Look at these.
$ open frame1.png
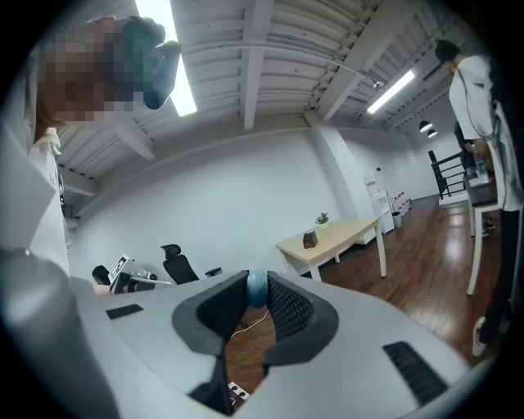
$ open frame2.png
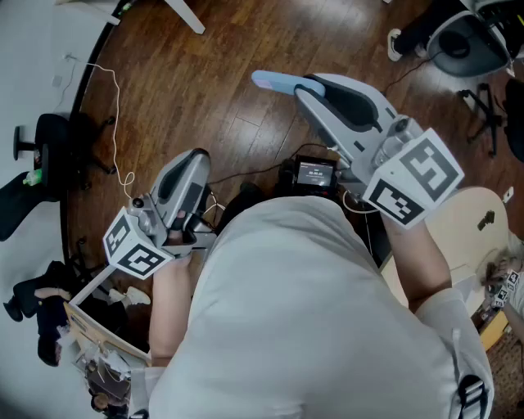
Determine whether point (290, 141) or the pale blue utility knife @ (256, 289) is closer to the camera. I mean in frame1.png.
The pale blue utility knife @ (256, 289)
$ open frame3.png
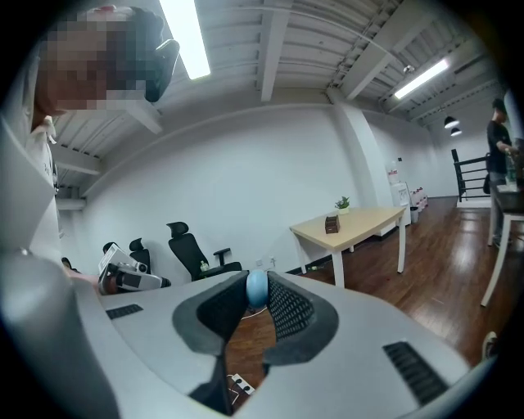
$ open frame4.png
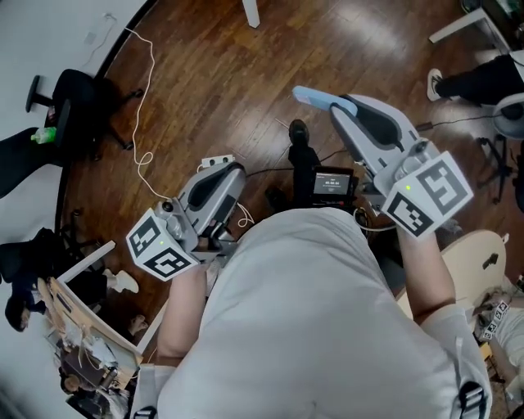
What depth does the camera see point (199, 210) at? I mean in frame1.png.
Approx. 1.56 metres
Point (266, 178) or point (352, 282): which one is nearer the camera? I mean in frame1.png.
Point (352, 282)
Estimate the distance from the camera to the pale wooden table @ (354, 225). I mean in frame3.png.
Approx. 0.86 metres
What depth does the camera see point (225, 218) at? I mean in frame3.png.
Approx. 1.51 metres
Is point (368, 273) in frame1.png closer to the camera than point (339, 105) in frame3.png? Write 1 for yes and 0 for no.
1
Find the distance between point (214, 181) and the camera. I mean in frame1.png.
Approx. 1.60 metres
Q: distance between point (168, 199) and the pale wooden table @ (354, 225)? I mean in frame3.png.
Approx. 2.09 metres
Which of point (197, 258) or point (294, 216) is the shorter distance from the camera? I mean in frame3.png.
Point (197, 258)
